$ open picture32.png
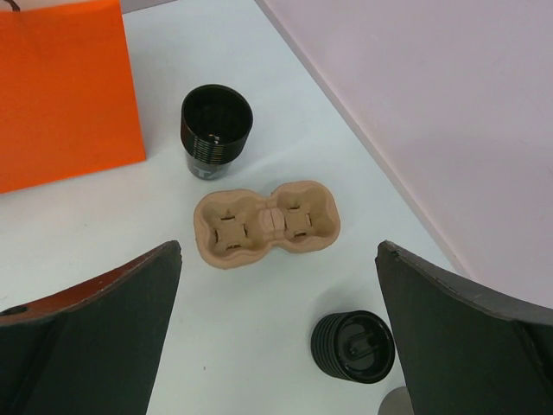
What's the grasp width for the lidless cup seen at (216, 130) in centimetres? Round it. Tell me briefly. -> I'd estimate 9 cm.
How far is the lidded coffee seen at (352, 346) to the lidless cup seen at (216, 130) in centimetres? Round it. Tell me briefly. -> ~36 cm
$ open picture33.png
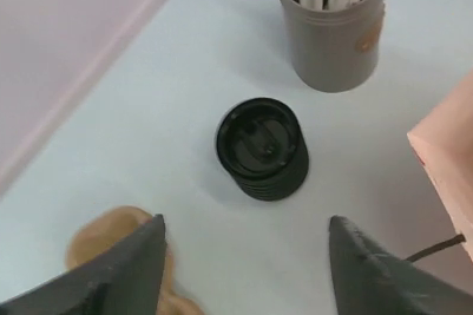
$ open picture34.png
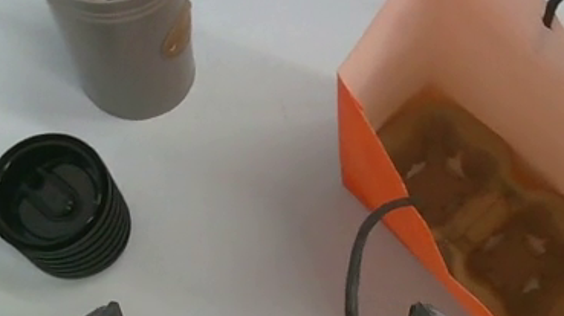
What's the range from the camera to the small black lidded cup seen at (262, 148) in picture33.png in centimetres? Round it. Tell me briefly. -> That's 48 cm.
